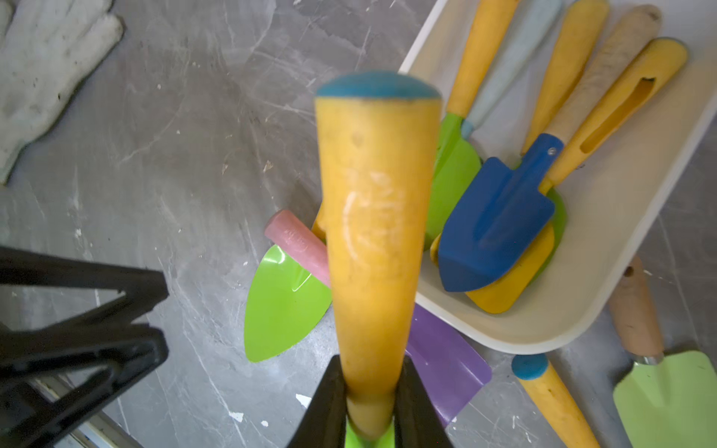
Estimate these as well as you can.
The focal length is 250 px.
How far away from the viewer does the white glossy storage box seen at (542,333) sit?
14.9 cm
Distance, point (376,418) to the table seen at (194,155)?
26.7 cm
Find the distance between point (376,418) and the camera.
8.1 cm
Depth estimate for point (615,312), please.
17.8 cm
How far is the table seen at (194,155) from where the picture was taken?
24.7 cm
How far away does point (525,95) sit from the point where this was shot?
21.0 cm
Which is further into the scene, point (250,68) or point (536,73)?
Point (250,68)
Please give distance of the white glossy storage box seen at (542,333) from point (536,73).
19.1 cm
